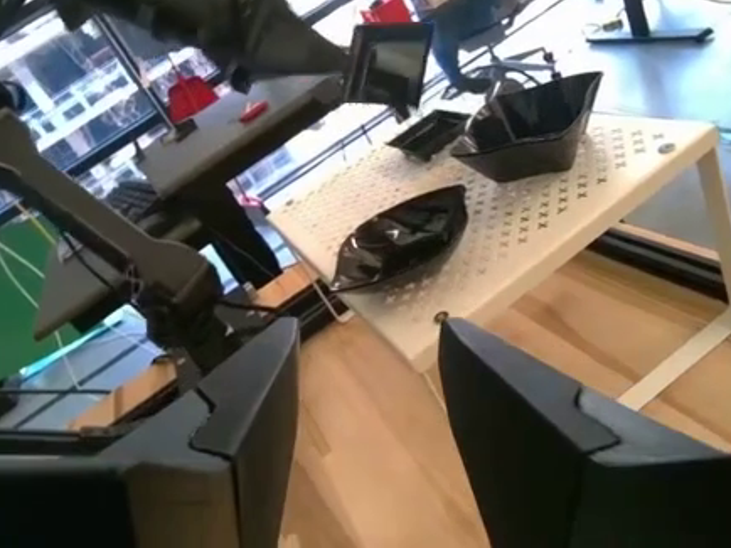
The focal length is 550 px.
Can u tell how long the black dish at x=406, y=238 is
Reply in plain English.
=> It's 0.09 metres long.
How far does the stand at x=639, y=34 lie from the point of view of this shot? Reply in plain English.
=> Around 2.90 metres.
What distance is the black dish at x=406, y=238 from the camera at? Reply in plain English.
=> The black dish at x=406, y=238 sits about 0.34 metres away.
